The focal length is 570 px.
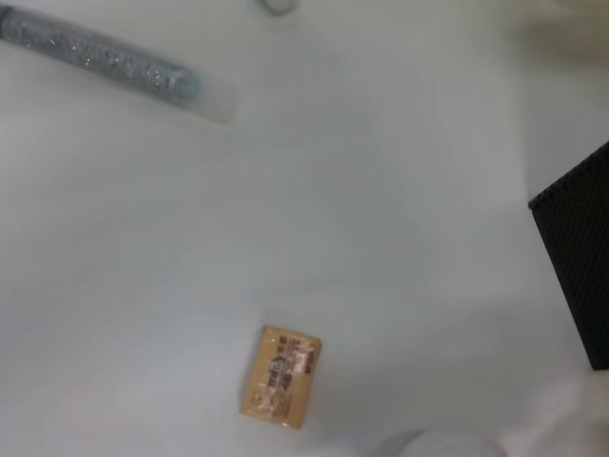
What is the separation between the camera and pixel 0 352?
0.683 ft

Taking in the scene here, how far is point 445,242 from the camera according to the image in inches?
9.10

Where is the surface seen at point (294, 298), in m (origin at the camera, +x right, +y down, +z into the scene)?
(-0.006, 0.026, 0.221)

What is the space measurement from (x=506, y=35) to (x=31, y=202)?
0.212m

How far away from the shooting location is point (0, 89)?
236 millimetres

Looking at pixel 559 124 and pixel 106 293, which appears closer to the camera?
pixel 106 293

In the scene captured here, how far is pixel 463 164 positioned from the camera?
241 millimetres

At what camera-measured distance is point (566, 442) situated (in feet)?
0.699

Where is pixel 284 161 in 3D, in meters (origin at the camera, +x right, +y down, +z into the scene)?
(-0.011, -0.028, 0.236)

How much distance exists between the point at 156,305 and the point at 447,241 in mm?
116

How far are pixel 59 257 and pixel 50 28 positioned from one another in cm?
9.4

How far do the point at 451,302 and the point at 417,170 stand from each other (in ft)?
0.182

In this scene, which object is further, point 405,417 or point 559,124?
point 559,124

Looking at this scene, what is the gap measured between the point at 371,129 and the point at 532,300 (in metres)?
0.094

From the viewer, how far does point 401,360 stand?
21.7 cm

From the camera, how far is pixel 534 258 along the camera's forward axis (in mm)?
232

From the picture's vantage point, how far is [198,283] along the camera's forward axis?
220 mm

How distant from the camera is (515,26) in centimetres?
26.2

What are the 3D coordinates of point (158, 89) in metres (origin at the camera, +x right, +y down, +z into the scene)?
(-0.061, -0.056, 0.233)

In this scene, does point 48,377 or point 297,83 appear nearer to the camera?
point 48,377

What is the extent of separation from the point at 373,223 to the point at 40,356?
0.437 ft
